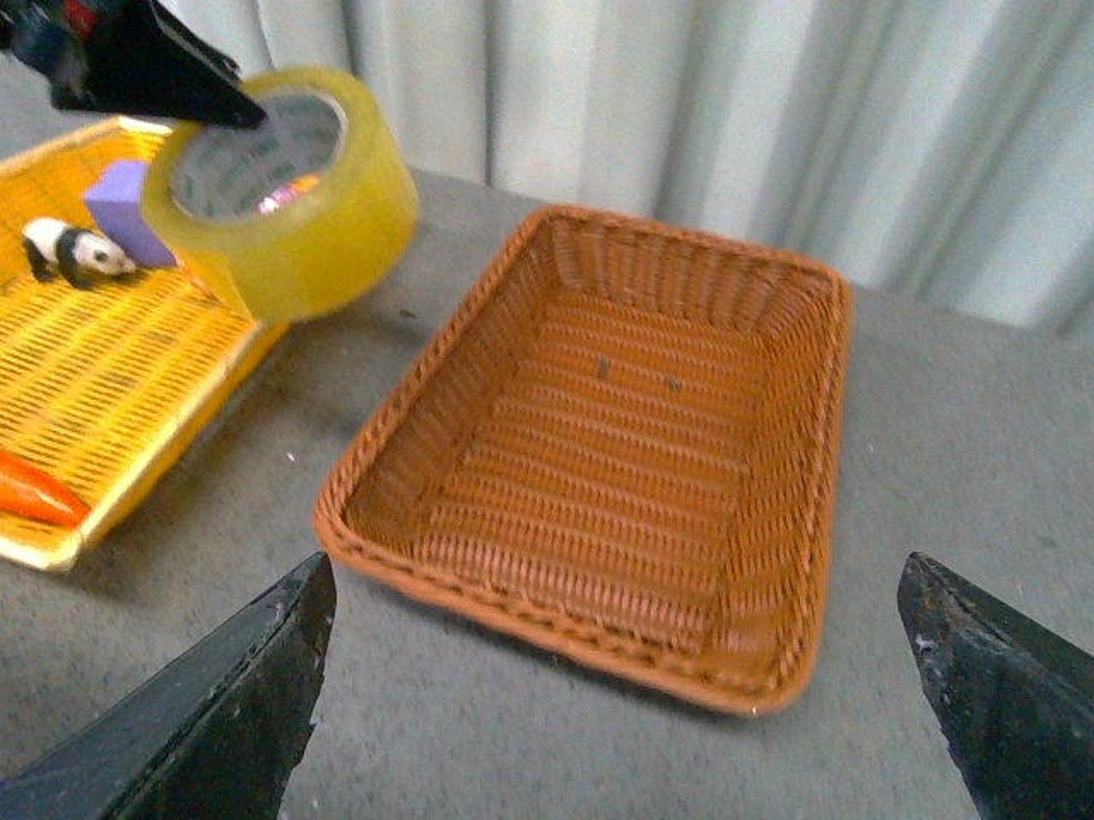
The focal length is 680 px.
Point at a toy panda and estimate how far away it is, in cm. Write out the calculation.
Position in the image: (52, 240)
Edge pixels: (72, 285), (83, 230)
Apparent size = √((83 - 72)² + (285 - 230)²) = 56 px
True size ≈ 4.3 cm
Distance = focal length · true size / apparent size = 680 · 4.3 / 56 = 52.2 cm
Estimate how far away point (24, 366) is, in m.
0.469
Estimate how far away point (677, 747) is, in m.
0.325
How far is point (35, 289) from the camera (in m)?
0.527
